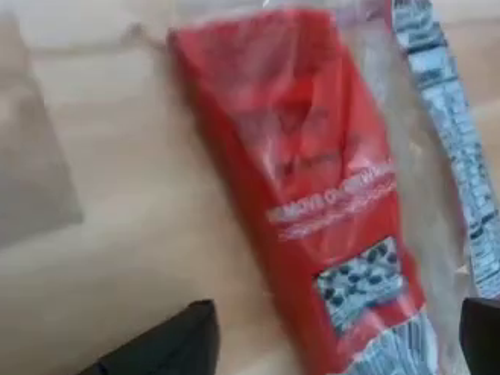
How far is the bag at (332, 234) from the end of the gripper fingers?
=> 2.6 centimetres
